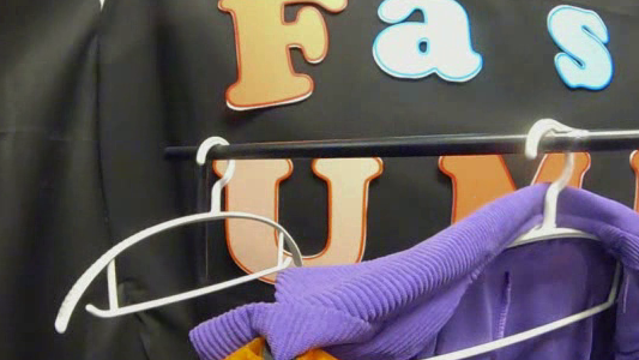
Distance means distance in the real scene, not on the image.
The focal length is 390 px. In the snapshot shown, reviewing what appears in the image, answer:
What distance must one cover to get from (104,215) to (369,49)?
70.9cm

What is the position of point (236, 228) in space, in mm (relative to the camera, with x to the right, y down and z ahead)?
(-160, 109, 731)

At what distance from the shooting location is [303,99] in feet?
2.432

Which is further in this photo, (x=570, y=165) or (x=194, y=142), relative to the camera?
(x=194, y=142)

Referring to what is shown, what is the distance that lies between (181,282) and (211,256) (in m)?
0.127

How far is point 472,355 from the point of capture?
21.2 cm

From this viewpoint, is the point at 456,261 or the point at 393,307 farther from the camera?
the point at 456,261

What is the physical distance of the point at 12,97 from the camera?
502 mm

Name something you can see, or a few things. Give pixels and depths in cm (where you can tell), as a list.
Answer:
- black rail (428, 142): 30.1 cm
- white hanger (549, 229)
- purple garment (536, 318)
- empty hanger (169, 265)

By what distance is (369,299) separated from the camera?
5.79 inches

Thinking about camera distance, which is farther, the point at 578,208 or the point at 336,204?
the point at 336,204

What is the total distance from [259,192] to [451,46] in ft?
1.709

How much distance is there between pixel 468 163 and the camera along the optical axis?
2.316 ft

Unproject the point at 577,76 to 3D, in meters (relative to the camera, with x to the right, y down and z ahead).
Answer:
(0.595, -0.251, 0.699)

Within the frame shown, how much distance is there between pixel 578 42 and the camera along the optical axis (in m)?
0.698

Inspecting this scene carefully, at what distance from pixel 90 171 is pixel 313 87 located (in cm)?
52.4

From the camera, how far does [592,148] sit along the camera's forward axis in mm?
240

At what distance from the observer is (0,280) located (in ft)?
1.442
